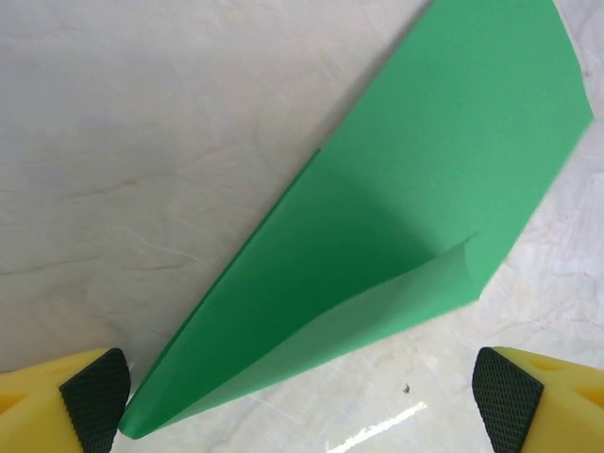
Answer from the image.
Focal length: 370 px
(1) What depth would a depth sensor at the camera report for the paper at pixel (406, 208)? No need to be exact. Answer in a sentence.
Solution: The z-distance from the camera to the paper at pixel (406, 208) is 12 centimetres.
(2) How far back from the lens is the spot at (559, 169)? No need to be exact. Answer in a sentence.
Solution: The z-distance from the camera to the spot at (559, 169) is 16 centimetres.
(3) The spot at (159, 433) is how far from the camera? No need to be exact. Answer in a sentence.
Solution: The z-distance from the camera to the spot at (159, 433) is 10 centimetres.
(4) What depth does the camera see the spot at (368, 70) at? No need to be exact. Answer in a sentence.
Solution: Measured from the camera, the spot at (368, 70) is 11 centimetres away.
(5) From the camera's viewpoint, is the spot at (507, 270) closer in than the spot at (36, 175)? Reply YES or NO.
Solution: NO
(6) Could you estimate how far the spot at (208, 169) is from the camera? No need to be exact. Answer in a sentence.
Solution: The camera is separated from the spot at (208, 169) by 10 centimetres.
(7) I'd like the distance from the camera to the spot at (114, 238). No need to be exact. Answer in a sentence.
Solution: Seen from the camera, the spot at (114, 238) lies at a depth of 9 centimetres.
(8) The paper at pixel (406, 208) from the spot at (36, 175), distance? No need to be exact. Answer in a sentence.
Solution: The direct distance between the paper at pixel (406, 208) and the spot at (36, 175) works out to 10 centimetres.
